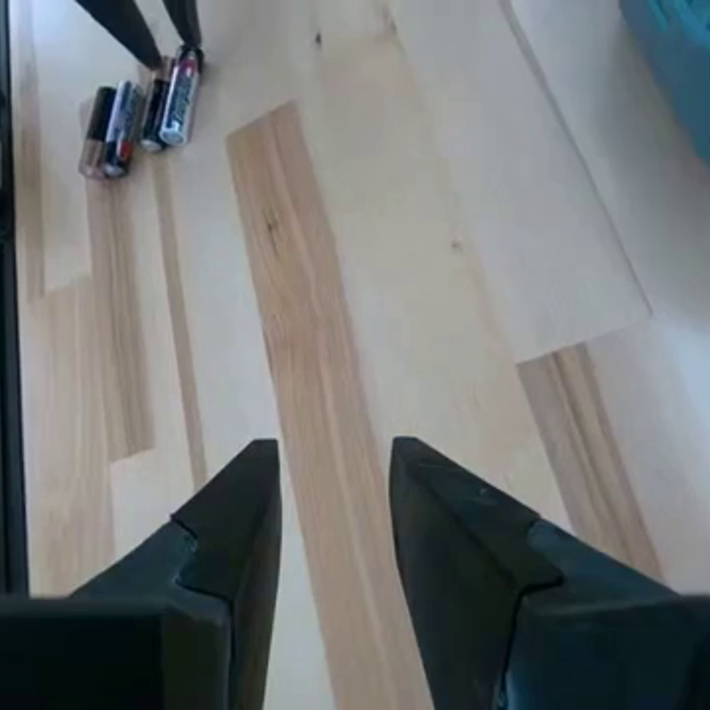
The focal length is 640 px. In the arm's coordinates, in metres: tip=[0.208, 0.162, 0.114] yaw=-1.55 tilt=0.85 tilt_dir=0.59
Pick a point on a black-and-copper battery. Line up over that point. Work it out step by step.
Black-and-copper battery: pixel (123, 127)
Where the gripper would land: (493, 518)
Gap right in the picture: about -0.159 m
Gap up in the picture: about 0.200 m
Picture right, in the arm's axes = (cos(yaw), sin(yaw)) = (cos(-1.55), sin(-1.55)) = (0.021, -1.000)
Picture up, in the arm's axes = (-sin(yaw), cos(yaw)) = (1.000, 0.021)
Move = gap right * picture right + gap up * picture up = -0.159 * (0.021, -1.000) + 0.200 * (1.000, 0.021) = (0.197, 0.163) m
New position = tip + move = (0.208, 0.162) + (0.197, 0.163) = (0.405, 0.325) m
Distance to move = sqrt(0.197^2 + 0.163^2) = 0.256 m
Lined up before the move (within 0.02 m)? 0.256 >= 0.02, so no
